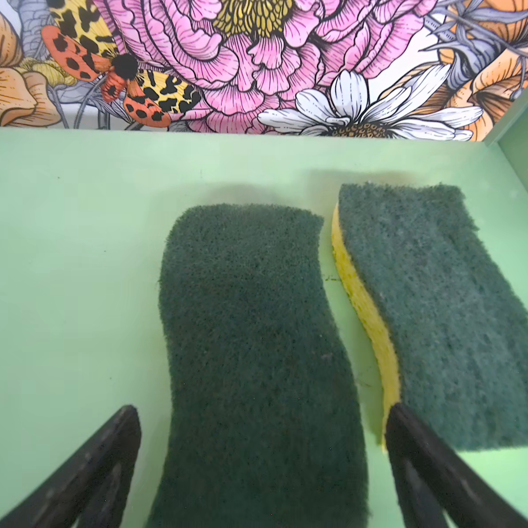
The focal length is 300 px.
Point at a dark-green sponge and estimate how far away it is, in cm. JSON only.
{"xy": [265, 463], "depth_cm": 9.1}
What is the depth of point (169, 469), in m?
0.091
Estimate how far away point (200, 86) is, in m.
0.337
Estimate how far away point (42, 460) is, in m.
0.106
